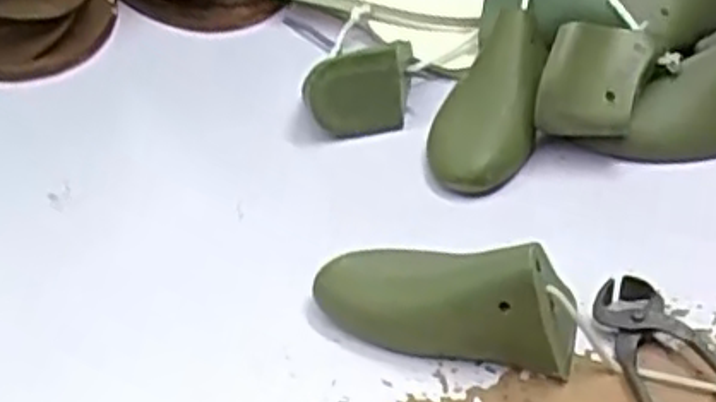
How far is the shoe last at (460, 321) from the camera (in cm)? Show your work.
Edges: (315, 276), (575, 321)
Actual span ≈ 16.2 cm
Span in pixels = √((575 - 315)² + (321 - 276)²) = 264 px
Focal length ≈ 960 px
Depth = focal length × actual span / span in pixels = 960 × 16.2 / 264 = 58.9 cm
